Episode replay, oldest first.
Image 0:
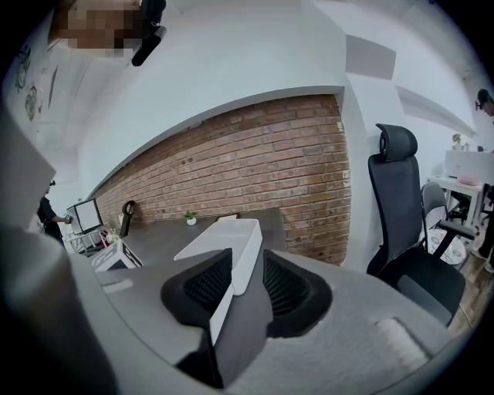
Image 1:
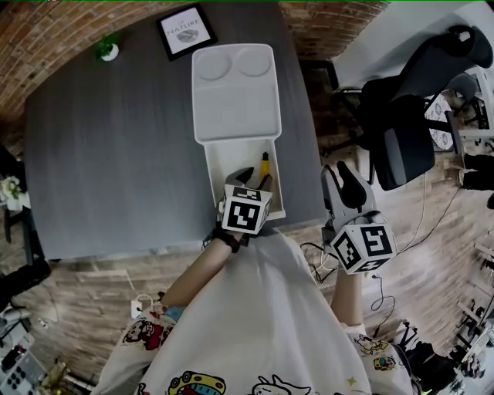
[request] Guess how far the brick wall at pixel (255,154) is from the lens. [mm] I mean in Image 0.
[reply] Roughly 691 mm.
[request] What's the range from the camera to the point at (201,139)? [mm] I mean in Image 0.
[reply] Roughly 731 mm.
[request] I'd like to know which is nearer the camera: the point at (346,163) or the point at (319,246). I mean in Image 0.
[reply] The point at (346,163).
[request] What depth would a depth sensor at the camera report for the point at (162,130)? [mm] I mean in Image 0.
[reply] Roughly 627 mm.
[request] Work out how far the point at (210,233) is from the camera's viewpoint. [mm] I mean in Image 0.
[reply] Roughly 401 mm.
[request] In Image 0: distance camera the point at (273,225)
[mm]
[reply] Roughly 534 mm.
